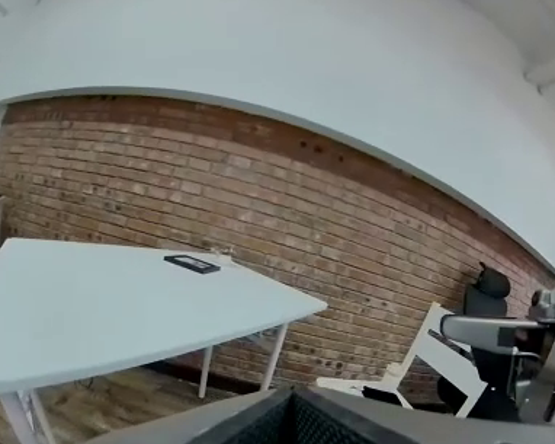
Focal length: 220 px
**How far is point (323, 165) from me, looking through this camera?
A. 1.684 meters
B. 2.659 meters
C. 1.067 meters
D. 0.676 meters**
C

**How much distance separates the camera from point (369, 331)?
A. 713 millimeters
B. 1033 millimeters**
B

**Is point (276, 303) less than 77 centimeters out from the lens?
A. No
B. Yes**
B

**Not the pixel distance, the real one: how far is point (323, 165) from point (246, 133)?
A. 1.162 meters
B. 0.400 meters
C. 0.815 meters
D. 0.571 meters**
B

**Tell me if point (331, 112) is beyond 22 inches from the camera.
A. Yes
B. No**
A

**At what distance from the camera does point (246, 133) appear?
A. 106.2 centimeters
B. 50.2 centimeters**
A

